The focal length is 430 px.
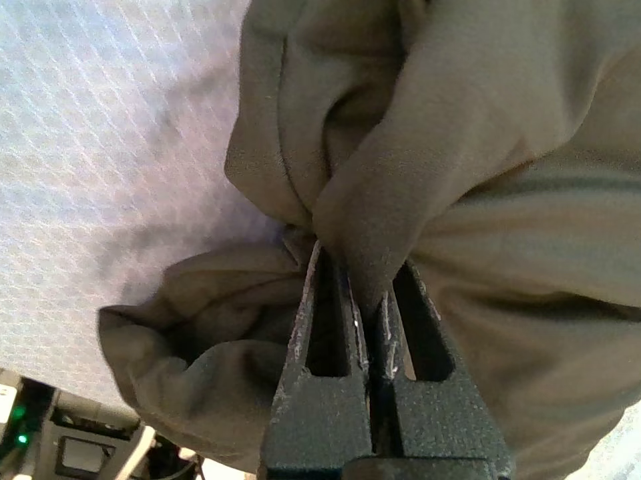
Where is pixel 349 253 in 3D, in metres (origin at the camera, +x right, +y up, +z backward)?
(0.008, -0.004, -0.120)

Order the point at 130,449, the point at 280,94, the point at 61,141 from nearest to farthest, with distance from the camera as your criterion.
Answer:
the point at 280,94 → the point at 61,141 → the point at 130,449

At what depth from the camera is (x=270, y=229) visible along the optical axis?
19.8 centimetres

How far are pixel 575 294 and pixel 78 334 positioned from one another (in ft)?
0.718

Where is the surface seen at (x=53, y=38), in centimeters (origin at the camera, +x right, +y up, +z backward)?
(-10.6, 8.0, -16.8)

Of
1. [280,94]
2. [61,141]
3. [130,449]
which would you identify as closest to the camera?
[280,94]

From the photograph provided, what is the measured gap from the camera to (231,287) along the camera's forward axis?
0.166 meters

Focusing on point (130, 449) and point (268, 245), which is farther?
point (130, 449)

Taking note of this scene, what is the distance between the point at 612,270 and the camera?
14.9 cm

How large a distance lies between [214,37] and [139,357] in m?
0.134

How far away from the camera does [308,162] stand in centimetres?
13.6

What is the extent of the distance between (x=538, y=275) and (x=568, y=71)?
0.213 feet

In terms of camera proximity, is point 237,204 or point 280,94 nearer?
point 280,94

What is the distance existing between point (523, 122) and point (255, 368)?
119mm

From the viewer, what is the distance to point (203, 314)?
0.575 ft

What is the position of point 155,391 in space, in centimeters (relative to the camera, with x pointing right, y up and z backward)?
(-6.2, -5.7, -15.9)

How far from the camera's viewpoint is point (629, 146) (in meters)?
0.144

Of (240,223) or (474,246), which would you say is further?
(240,223)

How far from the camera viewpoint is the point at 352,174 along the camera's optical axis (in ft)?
0.402

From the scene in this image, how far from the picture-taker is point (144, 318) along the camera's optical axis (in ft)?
0.634

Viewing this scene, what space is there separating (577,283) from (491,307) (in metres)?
0.030

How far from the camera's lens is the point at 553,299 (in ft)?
0.511
